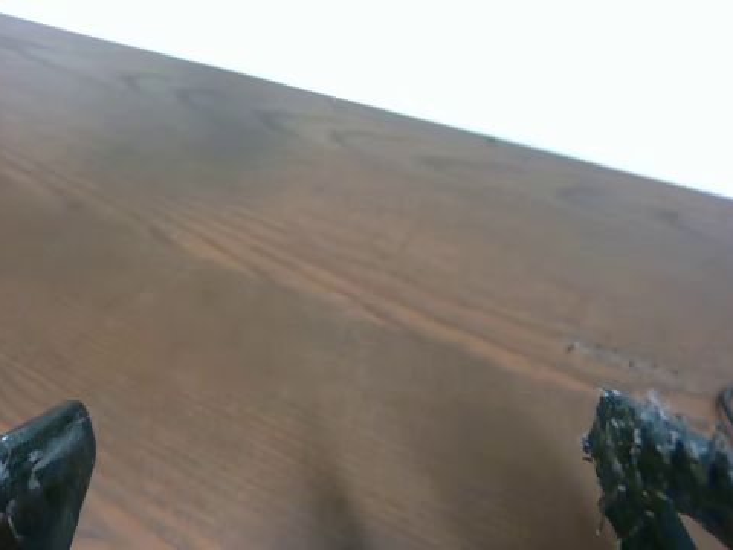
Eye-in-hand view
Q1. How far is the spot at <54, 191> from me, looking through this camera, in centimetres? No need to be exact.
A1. 39 cm

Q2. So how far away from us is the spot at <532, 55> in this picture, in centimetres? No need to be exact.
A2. 53 cm

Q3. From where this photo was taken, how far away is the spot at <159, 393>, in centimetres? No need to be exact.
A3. 26 cm

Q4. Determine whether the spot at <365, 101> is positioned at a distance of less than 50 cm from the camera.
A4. no

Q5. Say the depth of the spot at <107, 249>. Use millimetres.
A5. 347 mm

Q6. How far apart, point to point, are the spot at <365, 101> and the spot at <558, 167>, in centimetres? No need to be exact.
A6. 24 cm

